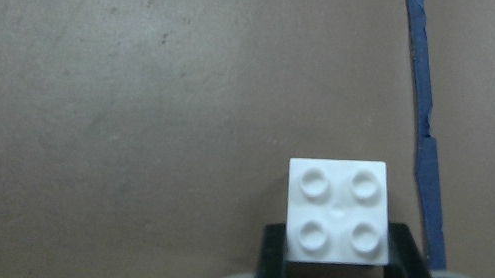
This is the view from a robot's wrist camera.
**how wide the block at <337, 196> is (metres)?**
0.030 metres

